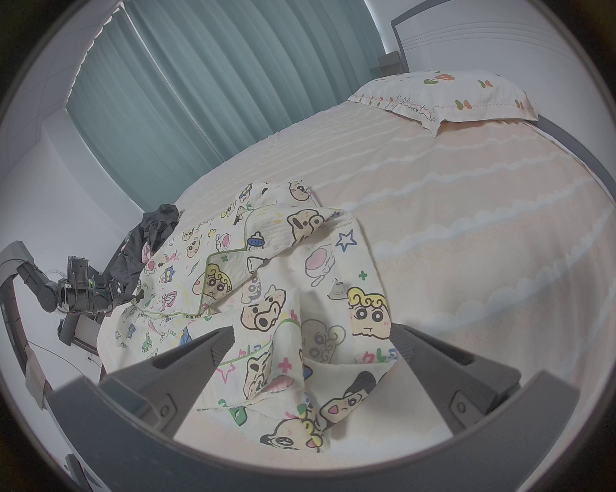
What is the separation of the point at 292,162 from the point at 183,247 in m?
0.36

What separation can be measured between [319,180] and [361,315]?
0.23 metres

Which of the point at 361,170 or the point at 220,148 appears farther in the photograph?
the point at 220,148

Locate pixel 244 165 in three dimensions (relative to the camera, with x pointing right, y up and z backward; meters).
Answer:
(-0.285, 0.367, -0.678)

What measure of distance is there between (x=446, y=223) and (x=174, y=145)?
206.0 cm

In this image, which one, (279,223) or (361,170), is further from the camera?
(361,170)

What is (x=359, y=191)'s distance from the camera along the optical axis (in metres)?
0.21

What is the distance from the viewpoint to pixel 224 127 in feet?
3.82

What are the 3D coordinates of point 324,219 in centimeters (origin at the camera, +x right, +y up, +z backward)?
(1.8, 2.9, -17.4)

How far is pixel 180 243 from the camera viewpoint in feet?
1.25

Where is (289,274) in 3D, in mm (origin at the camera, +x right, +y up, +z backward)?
(-20, -30, -177)

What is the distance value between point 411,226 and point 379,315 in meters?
0.10

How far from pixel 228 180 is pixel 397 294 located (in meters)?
0.69

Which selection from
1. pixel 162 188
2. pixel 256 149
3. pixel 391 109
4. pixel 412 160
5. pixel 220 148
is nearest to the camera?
pixel 412 160

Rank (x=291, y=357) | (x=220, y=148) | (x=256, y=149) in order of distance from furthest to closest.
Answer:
(x=220, y=148)
(x=256, y=149)
(x=291, y=357)

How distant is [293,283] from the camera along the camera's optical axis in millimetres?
166

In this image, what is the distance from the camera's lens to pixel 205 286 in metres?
0.18

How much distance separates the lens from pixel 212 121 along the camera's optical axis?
1109 millimetres

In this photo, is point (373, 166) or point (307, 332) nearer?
point (307, 332)

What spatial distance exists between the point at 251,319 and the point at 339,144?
0.40 m

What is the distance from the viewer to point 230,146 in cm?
130.3

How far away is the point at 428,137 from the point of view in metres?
0.23

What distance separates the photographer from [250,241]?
0.590 feet
